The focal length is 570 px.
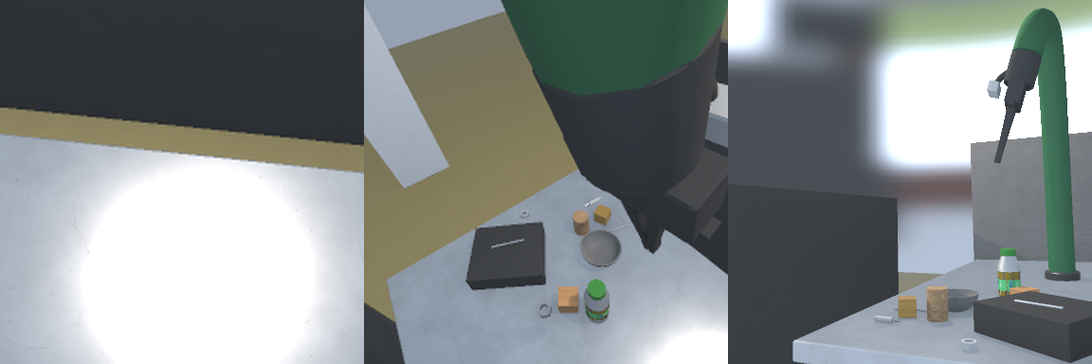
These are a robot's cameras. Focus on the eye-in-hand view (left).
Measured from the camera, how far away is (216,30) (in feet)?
2.98

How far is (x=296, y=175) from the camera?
0.50 meters

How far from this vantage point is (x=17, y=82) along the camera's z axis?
3.466ft

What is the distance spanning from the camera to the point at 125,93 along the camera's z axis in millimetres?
1082

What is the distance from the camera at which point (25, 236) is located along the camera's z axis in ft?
1.46

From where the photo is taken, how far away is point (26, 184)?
0.46m

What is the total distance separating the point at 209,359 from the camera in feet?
1.42
